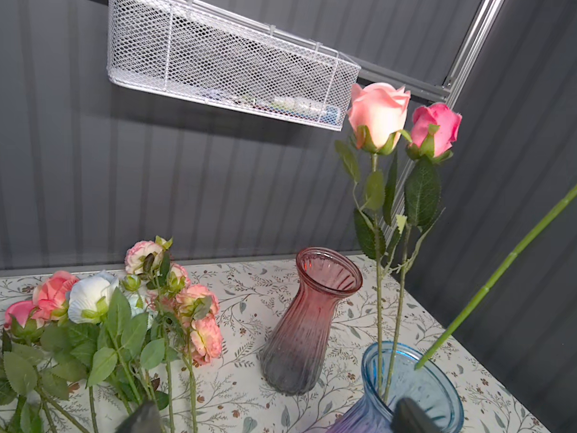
<question>The white rose at pixel (95, 287) lands on which side, right or left, if the image is flipped top-to-bottom?</question>
<answer>left</answer>
<question>Assuming the lens faces south, is the white rose at pixel (95, 287) east or west of the vase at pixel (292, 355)?</question>
<answer>east</answer>
